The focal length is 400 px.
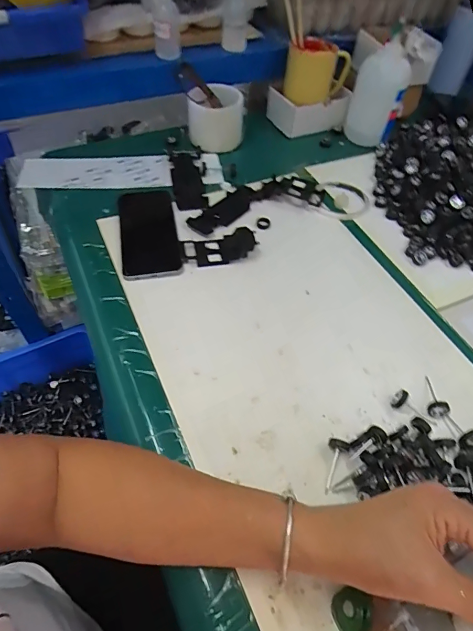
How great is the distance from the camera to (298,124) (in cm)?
70.1

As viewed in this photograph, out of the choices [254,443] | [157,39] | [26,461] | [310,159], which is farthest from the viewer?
[310,159]

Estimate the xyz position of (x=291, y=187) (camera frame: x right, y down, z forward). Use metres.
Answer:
(0.080, -0.185, 0.582)

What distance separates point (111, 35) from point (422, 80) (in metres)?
0.530

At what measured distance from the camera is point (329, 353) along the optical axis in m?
0.446

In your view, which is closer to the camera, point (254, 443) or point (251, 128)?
point (254, 443)

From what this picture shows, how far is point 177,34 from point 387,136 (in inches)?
14.97

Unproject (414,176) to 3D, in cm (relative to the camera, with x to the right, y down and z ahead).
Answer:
(26.6, -20.9, 60.3)

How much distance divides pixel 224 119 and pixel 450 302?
0.427m

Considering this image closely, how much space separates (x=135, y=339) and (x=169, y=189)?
0.889ft

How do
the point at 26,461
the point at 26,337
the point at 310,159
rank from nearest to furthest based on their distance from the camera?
the point at 26,461
the point at 310,159
the point at 26,337

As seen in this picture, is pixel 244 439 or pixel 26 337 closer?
pixel 244 439

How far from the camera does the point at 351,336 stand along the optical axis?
1.502ft

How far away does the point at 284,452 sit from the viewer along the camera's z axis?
1.225 feet

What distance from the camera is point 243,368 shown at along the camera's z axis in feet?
1.394

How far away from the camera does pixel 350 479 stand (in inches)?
13.92

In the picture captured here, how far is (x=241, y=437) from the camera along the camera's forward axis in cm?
37.8

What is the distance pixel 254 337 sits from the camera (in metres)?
0.451

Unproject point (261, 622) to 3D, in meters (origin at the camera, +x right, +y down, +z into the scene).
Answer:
(0.019, 0.224, 0.294)

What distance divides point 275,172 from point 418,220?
0.745 ft

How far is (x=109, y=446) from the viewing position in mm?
318

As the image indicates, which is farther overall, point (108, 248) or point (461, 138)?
point (461, 138)

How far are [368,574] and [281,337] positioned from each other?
0.257 m
